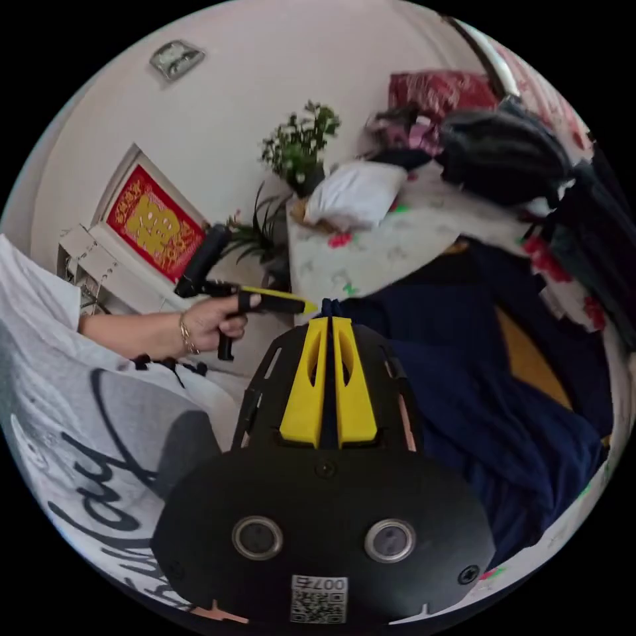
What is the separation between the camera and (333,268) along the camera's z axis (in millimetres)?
456

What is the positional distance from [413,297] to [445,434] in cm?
21.7

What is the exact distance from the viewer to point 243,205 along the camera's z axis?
44.77 inches

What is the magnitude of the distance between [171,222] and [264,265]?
3.332ft

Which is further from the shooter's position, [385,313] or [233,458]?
[385,313]

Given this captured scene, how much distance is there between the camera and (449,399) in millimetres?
186

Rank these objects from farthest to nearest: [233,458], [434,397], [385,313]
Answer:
[385,313] > [434,397] > [233,458]

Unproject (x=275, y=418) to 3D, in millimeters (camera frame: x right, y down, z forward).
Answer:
(-16, 35, 64)

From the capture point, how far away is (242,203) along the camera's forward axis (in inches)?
44.18

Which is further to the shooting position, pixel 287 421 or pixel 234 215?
pixel 234 215

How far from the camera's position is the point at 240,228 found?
1140 mm

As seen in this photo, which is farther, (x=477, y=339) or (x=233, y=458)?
(x=477, y=339)

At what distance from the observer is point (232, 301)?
24.3cm

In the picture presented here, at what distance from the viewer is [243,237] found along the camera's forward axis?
1.18 m

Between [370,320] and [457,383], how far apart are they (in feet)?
0.55

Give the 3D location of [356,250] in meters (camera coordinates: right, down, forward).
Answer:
(0.099, -0.198, 0.464)

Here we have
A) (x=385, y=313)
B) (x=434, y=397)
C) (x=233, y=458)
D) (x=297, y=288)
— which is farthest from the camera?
(x=297, y=288)

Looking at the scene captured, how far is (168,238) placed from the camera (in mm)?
1286

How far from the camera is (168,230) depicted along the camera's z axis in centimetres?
123.5

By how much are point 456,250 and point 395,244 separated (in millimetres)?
149

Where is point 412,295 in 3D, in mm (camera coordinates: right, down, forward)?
(163, -50, 297)

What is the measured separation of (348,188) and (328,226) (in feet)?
0.47

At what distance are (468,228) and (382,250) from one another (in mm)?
237
